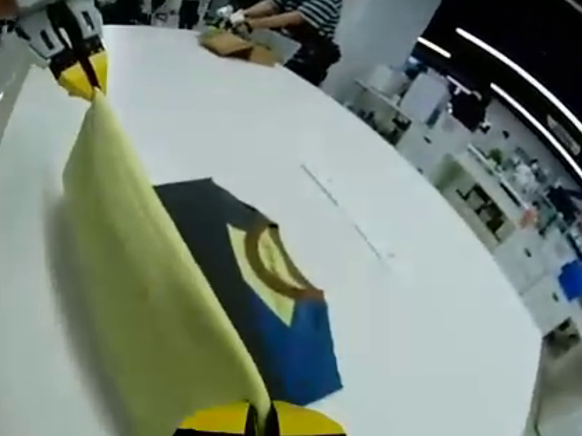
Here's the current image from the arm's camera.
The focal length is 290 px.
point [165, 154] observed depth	44.3 cm
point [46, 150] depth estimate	34.3 cm
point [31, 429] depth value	11.7 cm
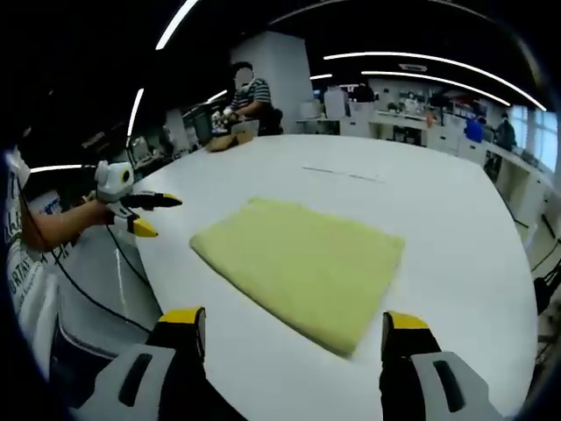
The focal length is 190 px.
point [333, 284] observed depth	23.8 cm
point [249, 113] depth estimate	150.0 cm
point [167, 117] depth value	355.8 cm
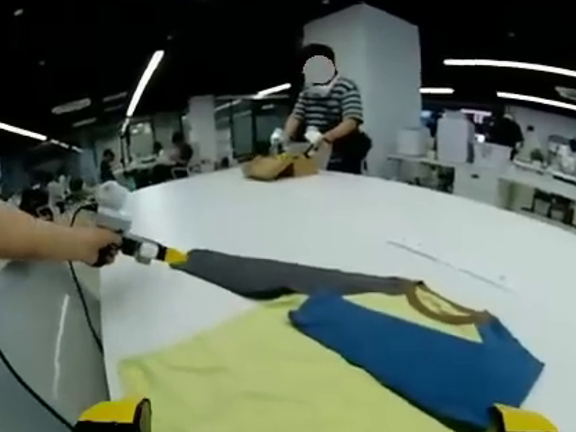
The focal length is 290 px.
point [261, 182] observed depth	137.6 cm
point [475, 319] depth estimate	31.5 cm
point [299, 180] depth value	133.1 cm
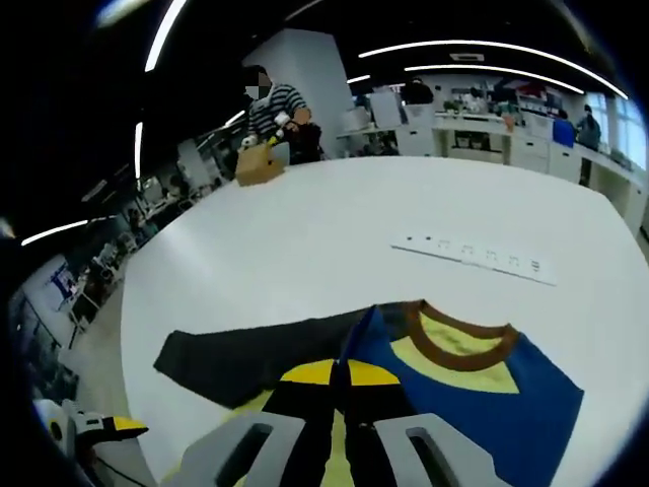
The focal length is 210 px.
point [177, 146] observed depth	326.7 cm
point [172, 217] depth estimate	334.5 cm
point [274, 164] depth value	106.0 cm
